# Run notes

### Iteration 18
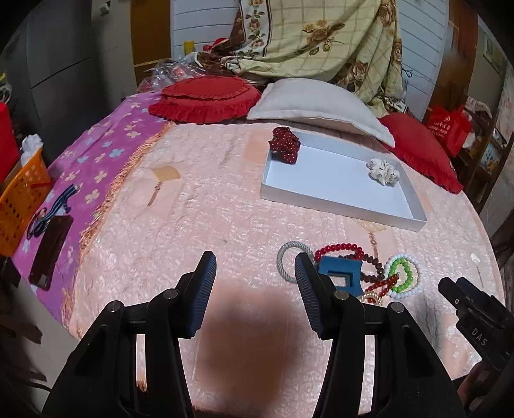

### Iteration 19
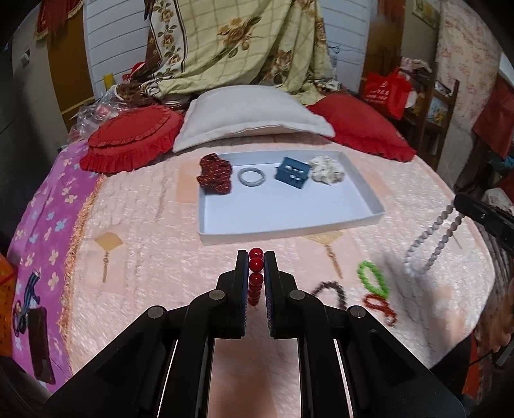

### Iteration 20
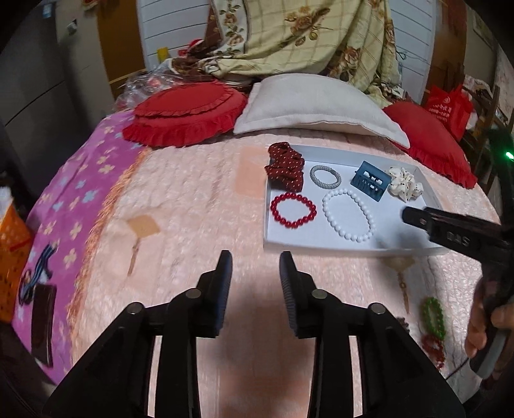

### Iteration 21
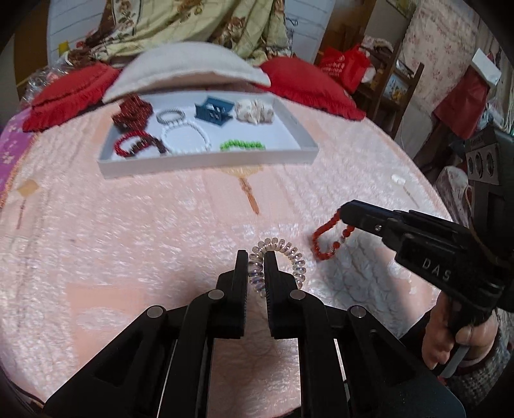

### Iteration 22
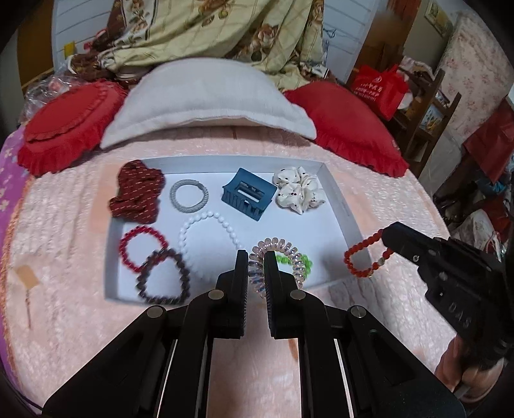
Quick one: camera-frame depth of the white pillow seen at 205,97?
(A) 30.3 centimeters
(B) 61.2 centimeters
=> (A) 30.3 centimeters
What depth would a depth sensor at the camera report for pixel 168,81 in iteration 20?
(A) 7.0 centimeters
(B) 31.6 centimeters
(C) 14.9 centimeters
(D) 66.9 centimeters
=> (D) 66.9 centimeters
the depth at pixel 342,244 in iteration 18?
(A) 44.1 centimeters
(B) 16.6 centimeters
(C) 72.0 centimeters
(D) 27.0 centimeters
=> (D) 27.0 centimeters
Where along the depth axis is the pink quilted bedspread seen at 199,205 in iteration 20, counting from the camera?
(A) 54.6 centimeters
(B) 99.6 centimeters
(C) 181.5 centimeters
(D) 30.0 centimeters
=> (D) 30.0 centimeters
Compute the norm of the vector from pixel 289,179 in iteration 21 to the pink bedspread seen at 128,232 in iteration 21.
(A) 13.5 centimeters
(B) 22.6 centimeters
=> (B) 22.6 centimeters
